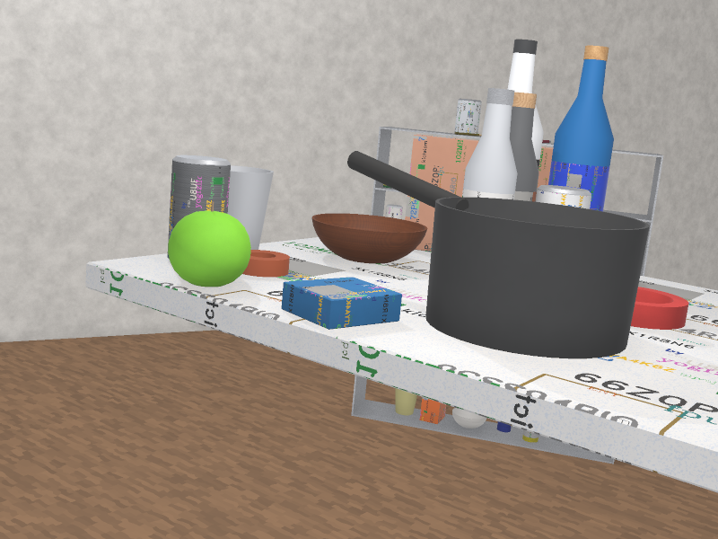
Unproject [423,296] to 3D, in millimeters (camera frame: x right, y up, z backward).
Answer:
(71, -29, -929)

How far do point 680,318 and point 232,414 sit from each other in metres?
2.019

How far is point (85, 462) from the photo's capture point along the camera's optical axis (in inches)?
89.80

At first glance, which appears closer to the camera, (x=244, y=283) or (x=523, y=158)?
(x=244, y=283)

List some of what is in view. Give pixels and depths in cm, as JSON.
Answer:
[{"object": "bowl", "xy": [368, 240], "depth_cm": 104.4}, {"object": "pot", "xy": [526, 270], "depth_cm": 72.0}]

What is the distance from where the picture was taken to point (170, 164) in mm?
3405

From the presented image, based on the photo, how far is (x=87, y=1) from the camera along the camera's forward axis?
3117 mm

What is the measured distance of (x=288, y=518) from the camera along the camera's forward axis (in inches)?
81.88

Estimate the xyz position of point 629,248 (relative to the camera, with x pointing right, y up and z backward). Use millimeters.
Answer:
(236, 18, -736)

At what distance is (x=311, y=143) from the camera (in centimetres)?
370.4

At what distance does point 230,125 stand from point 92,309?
0.930 meters

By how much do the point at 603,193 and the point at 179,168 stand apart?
547 millimetres

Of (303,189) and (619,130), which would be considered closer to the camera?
(303,189)

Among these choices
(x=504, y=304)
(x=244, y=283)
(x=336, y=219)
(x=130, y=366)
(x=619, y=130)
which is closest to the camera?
(x=504, y=304)

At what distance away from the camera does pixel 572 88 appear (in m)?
4.396

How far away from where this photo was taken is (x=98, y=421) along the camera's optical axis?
2.559 meters

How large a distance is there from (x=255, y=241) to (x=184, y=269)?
8.42 inches

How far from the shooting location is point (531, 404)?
0.632 meters
